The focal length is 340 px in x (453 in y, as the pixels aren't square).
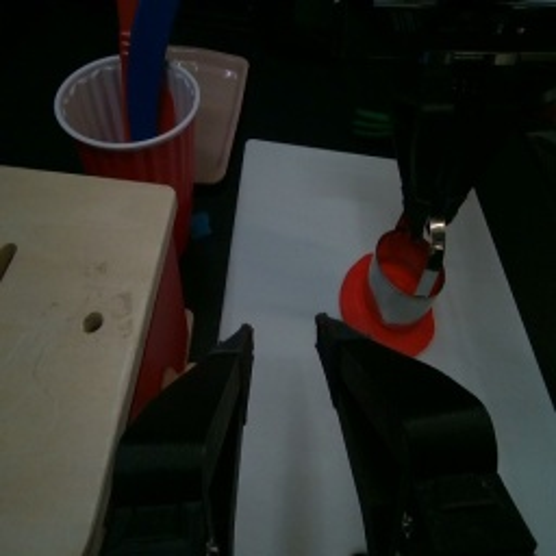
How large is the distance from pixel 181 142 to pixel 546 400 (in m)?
0.312

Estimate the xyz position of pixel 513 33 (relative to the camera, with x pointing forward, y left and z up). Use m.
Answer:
(0.157, -0.111, 0.086)

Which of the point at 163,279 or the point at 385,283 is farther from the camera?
the point at 385,283

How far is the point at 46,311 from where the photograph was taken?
150 millimetres

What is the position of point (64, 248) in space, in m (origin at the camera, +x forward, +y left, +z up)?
(0.167, 0.106, 0.011)

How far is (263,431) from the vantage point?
0.235 m

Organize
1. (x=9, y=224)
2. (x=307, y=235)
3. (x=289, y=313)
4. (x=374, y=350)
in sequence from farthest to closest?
(x=307, y=235) → (x=289, y=313) → (x=9, y=224) → (x=374, y=350)

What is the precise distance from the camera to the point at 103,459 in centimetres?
12.3

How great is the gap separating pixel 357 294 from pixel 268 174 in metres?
0.148

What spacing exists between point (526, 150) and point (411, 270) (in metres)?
0.316

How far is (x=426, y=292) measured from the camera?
0.238m

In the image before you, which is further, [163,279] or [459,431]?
[163,279]

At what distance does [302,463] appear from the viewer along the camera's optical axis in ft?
0.743

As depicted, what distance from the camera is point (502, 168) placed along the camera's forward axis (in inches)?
16.15

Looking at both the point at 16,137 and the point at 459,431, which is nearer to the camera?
the point at 459,431

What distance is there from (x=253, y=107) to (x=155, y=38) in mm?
192

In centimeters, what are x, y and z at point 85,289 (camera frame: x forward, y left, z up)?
(15.7, 8.9, -0.4)

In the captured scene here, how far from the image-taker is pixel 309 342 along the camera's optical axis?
0.891 ft

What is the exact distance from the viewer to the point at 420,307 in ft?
0.813

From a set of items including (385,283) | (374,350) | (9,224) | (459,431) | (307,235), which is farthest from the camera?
(307,235)

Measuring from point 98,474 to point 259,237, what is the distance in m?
0.223

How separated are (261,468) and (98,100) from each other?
238mm

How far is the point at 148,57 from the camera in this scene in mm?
254
